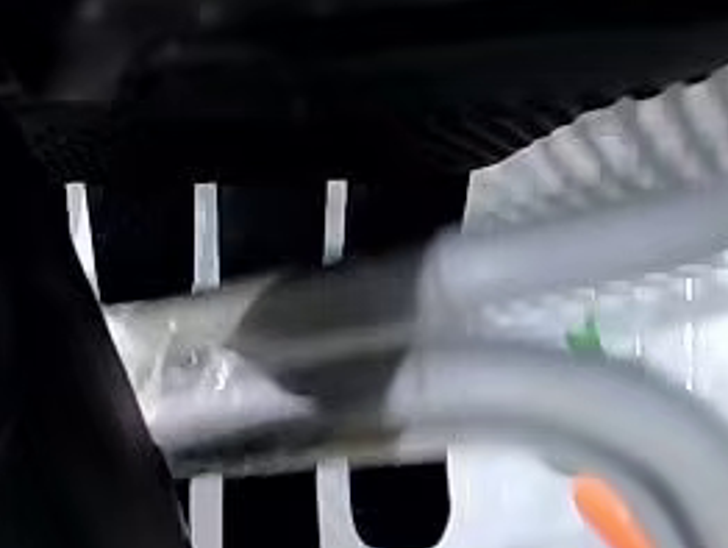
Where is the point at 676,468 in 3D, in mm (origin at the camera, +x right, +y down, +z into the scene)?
(34, 22, 98)

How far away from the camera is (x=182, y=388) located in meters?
0.09

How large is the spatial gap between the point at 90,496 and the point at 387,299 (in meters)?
0.05

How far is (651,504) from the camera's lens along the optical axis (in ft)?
0.33

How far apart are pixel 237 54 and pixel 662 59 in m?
0.03

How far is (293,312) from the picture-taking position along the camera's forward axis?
0.10 meters

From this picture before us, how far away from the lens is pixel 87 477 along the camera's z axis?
0.06 meters

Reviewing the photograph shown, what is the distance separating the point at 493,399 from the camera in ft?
0.32

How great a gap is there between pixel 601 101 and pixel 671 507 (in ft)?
0.17

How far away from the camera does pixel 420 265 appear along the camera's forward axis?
101 mm

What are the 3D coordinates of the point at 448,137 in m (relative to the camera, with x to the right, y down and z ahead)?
(0.006, -0.010, 0.072)

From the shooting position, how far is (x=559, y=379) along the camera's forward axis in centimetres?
10.0

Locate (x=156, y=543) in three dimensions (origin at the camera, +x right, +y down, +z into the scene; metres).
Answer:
(-0.016, 0.021, 0.064)

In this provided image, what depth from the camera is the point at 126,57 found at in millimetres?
53

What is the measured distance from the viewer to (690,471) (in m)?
0.10
